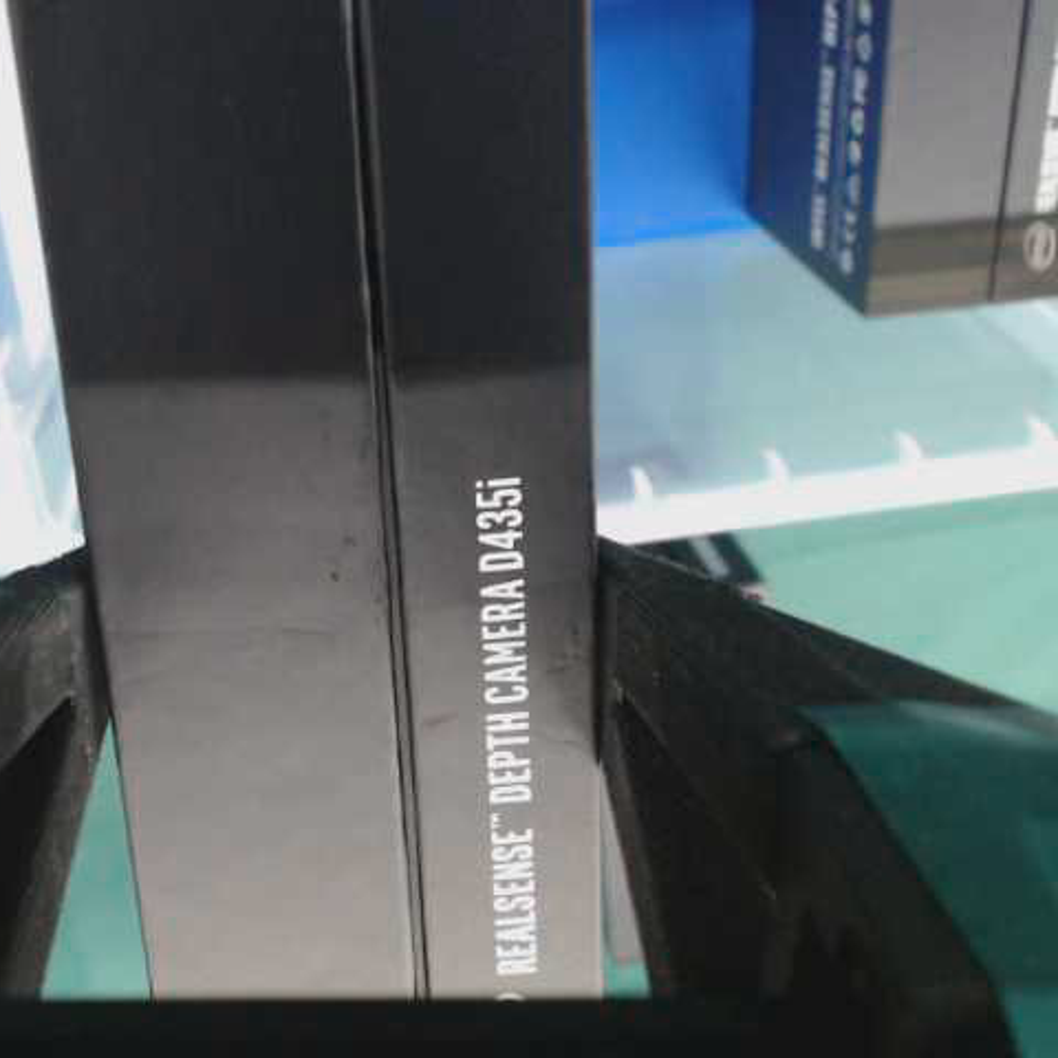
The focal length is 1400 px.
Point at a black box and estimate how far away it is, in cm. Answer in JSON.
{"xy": [316, 203], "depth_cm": 13.6}
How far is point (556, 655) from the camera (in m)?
0.15
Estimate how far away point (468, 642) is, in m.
0.15
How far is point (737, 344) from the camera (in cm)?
38.3
